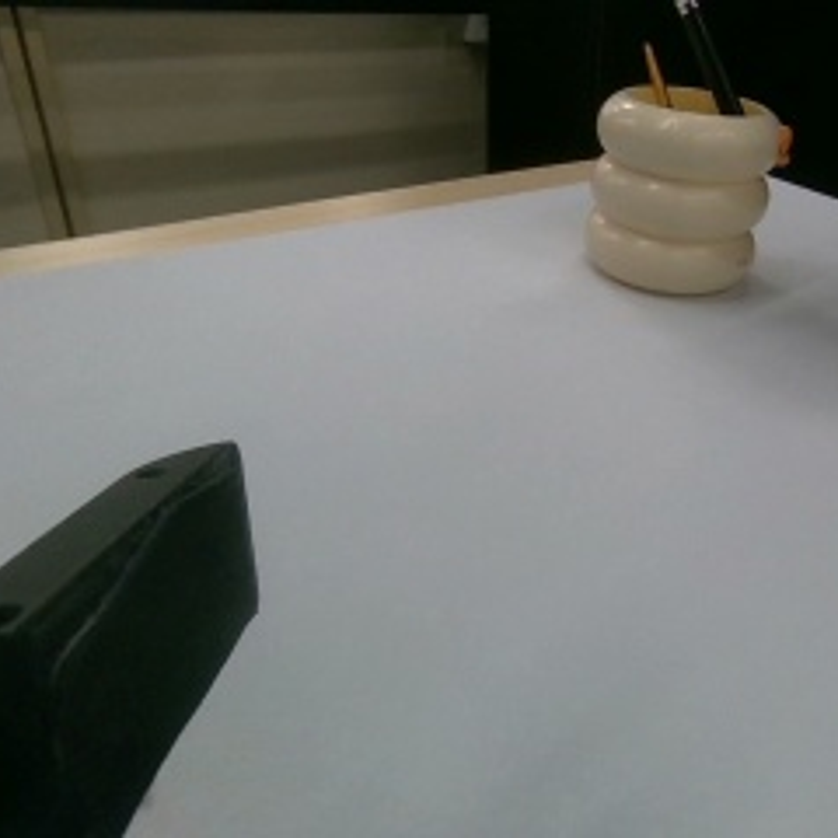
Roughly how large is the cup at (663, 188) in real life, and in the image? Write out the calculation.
Physical size ~ 9.6 cm
Endpoints: (591, 180), (765, 200)
Size in the image = sqrt((765 - 591)**2 + (200 - 180)**2) = 175 px
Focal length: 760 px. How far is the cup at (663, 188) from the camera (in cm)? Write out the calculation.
Depth = focal length * physical size / size in the image = 760 * 9.6 / 175 = 41.7 cm
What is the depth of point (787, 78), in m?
1.174
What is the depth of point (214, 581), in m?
0.077
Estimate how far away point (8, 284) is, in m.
0.370
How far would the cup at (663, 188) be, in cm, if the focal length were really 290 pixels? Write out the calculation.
Depth = focal length * physical size / size in the image = 290 * 9.6 / 175 = 15.9 cm
